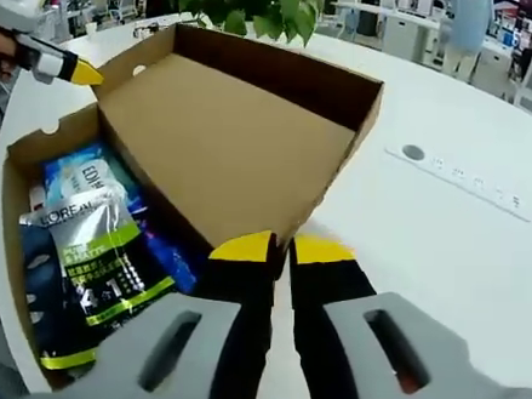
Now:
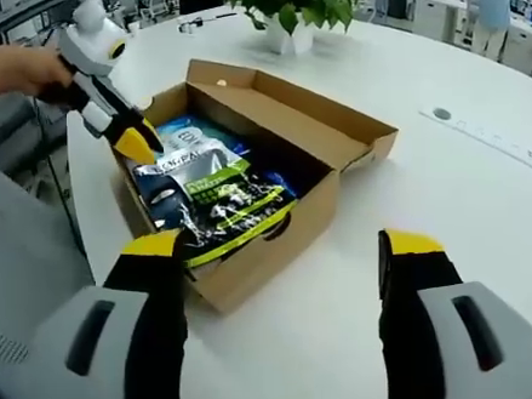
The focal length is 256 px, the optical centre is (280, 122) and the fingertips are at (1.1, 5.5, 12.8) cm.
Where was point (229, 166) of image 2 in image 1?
[116, 231]
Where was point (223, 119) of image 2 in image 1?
[126, 157]
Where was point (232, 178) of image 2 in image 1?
[114, 251]
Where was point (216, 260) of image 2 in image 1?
[85, 363]
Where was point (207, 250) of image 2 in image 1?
[73, 351]
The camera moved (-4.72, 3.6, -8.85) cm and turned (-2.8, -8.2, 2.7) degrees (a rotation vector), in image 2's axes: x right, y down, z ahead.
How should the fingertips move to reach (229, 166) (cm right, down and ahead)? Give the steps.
In image 1: (116, 231)
Lens distortion: too large to triangulate
Estimated depth ≈ 27.1 cm
Right of the camera ≈ -5.6 cm
Down from the camera ≈ 4.8 cm
Offset = (right, down, depth) − fingertips = (-5.6, 4.8, 27.1) − (1.1, 5.5, 12.8) = (-6.7, -0.7, 14.3) cm
Between the fingers? no
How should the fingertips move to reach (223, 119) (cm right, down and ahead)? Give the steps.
In image 1: (126, 157)
Lens distortion: too large to triangulate
Estimated depth ≈ 33.9 cm
Right of the camera ≈ -7.7 cm
Down from the camera ≈ -0.4 cm
Offset = (right, down, depth) − fingertips = (-7.7, -0.4, 33.9) − (1.1, 5.5, 12.8) = (-8.8, -5.9, 21.1) cm
Between the fingers? no
